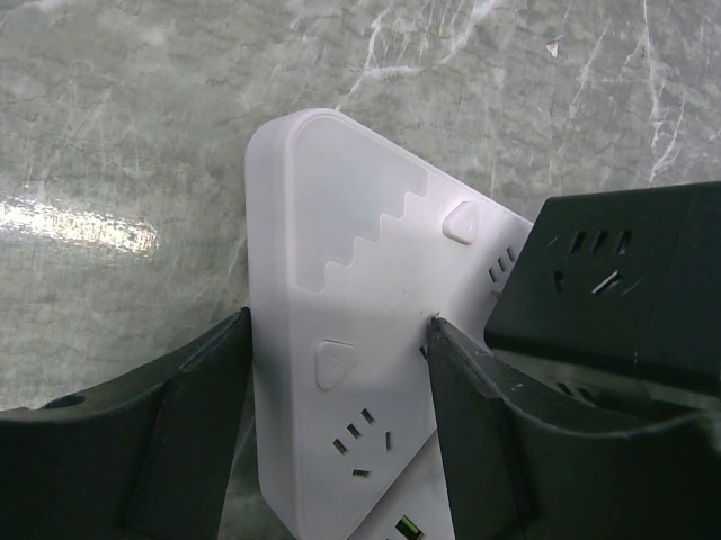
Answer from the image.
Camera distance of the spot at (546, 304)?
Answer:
about 125 mm
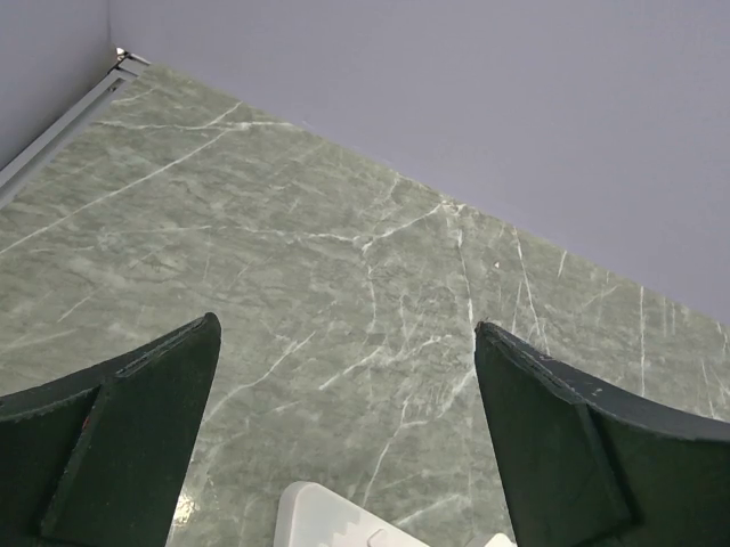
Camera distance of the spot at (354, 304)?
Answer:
about 467 mm
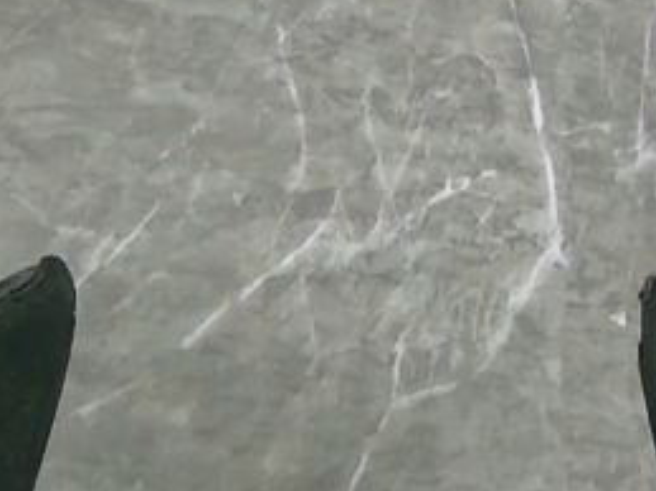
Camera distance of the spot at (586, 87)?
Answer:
about 498 mm
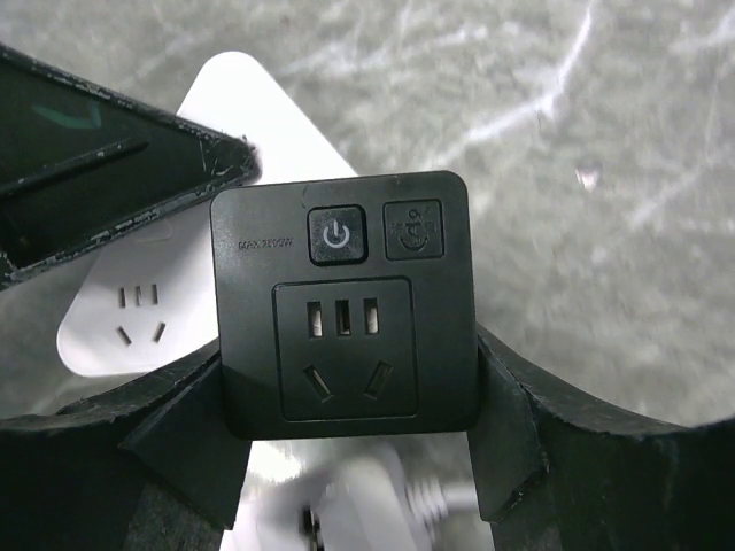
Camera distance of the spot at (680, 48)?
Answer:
about 203 mm
